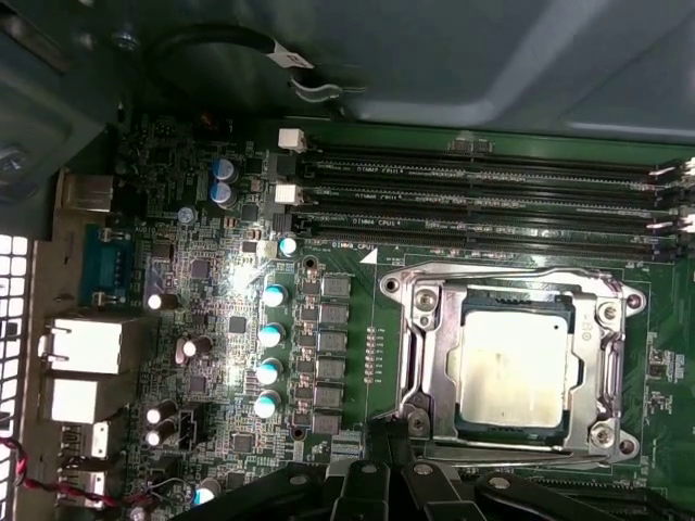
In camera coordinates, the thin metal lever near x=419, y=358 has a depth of 16 cm.
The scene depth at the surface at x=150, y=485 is 15 cm.
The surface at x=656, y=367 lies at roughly 16 cm from the camera.
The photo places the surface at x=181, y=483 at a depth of 17 cm.
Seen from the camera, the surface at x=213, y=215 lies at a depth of 17 cm.
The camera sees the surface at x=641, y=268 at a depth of 17 cm.
